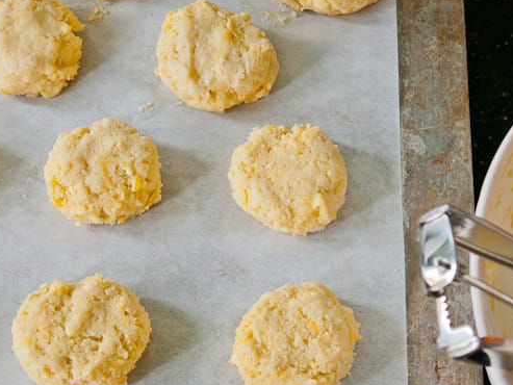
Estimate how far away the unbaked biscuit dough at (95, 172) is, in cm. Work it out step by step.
Opposite edges: (43, 172), (161, 172)
Real size ≈ 4.8 cm
Apparent size = 161 - 43 = 118 px
Focal length ≈ 1520 px
Distance from the camera = focal length · real size / apparent size = 1520 · 4.8 / 118 = 61.8 cm
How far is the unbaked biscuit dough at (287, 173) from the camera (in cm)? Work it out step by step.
Opposite edges: (228, 180), (348, 180)
Real size ≈ 4.9 cm
Apparent size = 348 - 228 = 120 px
Distance from the camera = focal length · real size / apparent size = 1520 · 4.9 / 120 = 62.1 cm
